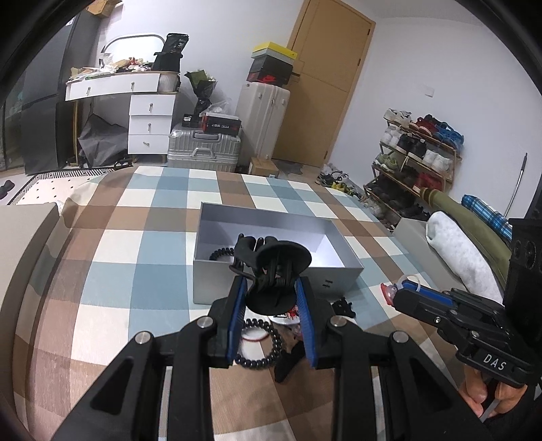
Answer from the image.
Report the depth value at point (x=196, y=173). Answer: approx. 0.44 m
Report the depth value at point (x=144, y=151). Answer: approx. 1.27 m
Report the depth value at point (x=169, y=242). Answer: approx. 0.25 m
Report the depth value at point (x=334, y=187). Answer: approx. 1.68 m
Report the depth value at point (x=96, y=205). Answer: approx. 0.26 m
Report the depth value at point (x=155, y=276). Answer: approx. 0.20 m
